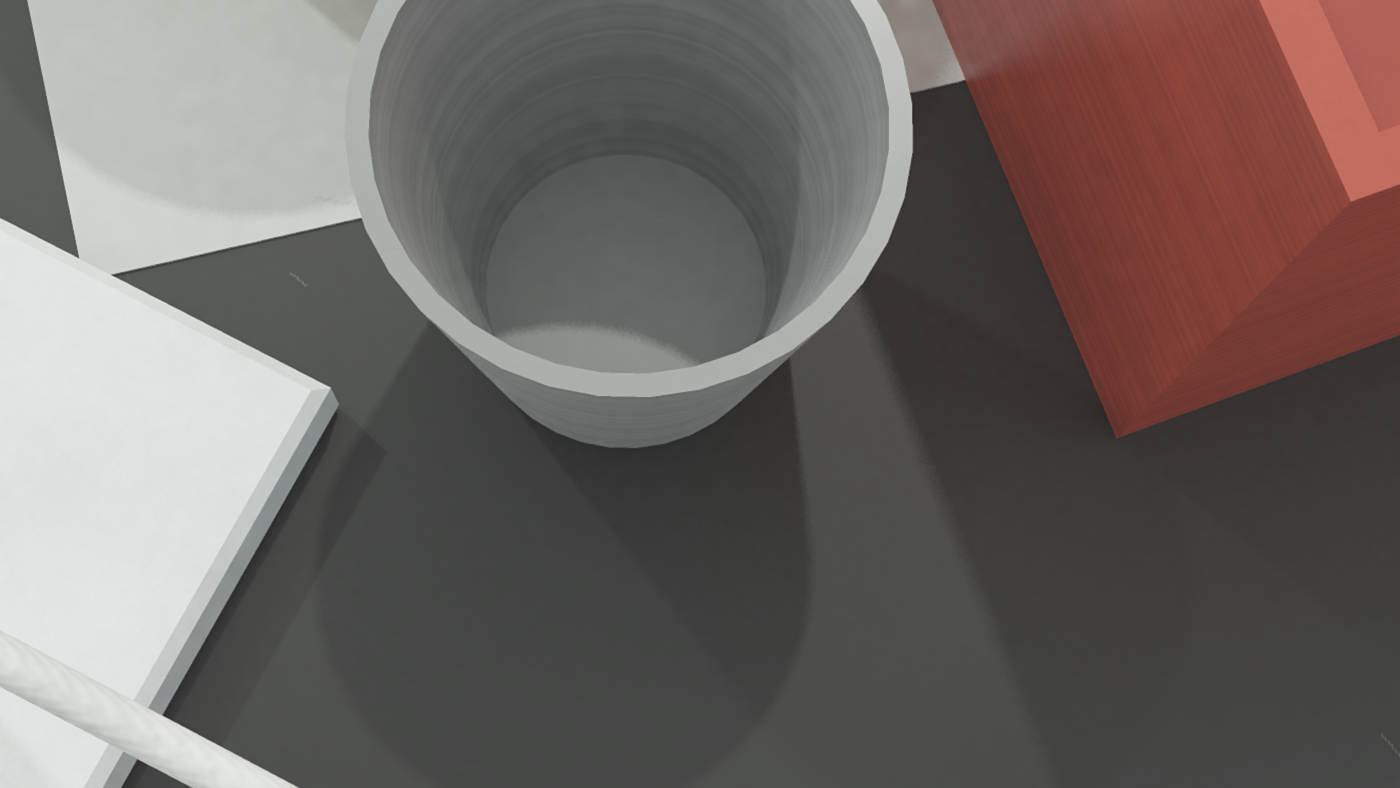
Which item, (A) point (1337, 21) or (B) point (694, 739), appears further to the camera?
(A) point (1337, 21)

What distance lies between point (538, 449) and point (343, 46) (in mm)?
75

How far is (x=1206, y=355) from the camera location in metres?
0.320

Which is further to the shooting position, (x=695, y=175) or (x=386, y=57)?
(x=695, y=175)

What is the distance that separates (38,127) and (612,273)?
0.317 ft

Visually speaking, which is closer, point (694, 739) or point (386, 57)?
point (386, 57)

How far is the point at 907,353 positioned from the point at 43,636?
0.140 meters

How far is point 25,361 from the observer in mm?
350

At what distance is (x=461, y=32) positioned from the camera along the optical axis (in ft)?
1.035

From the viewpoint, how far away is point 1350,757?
1.176ft

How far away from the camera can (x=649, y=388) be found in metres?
0.285

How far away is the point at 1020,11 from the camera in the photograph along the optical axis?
0.341m

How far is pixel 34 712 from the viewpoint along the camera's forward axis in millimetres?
338

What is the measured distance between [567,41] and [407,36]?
0.129 feet

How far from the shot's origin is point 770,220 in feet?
1.179

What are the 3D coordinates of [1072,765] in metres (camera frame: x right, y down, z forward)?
(0.058, 0.057, 0.356)

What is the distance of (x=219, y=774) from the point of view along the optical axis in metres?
0.180

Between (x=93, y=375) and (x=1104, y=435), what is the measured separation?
0.519ft

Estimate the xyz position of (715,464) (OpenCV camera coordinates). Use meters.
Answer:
(0.002, 0.011, 0.365)

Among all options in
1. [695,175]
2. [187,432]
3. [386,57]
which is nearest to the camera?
[386,57]

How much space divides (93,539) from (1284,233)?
17.9 cm

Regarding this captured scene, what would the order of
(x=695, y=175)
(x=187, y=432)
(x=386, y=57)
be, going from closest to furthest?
(x=386, y=57) → (x=187, y=432) → (x=695, y=175)

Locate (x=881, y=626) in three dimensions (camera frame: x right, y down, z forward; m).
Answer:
(0.028, 0.036, 0.360)
